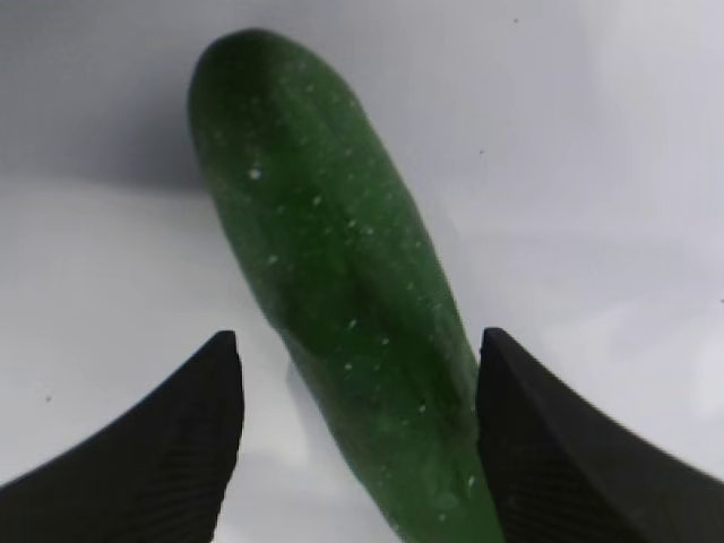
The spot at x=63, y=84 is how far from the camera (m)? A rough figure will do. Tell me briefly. Roughly 0.14 meters from the viewpoint.
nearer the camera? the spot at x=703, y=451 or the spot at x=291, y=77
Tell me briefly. the spot at x=291, y=77
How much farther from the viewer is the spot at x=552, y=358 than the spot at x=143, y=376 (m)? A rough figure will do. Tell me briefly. Around 0.04 meters, I think.
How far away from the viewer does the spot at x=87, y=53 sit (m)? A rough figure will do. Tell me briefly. 0.14 meters.
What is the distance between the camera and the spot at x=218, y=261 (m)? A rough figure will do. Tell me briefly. Approximately 0.15 meters.
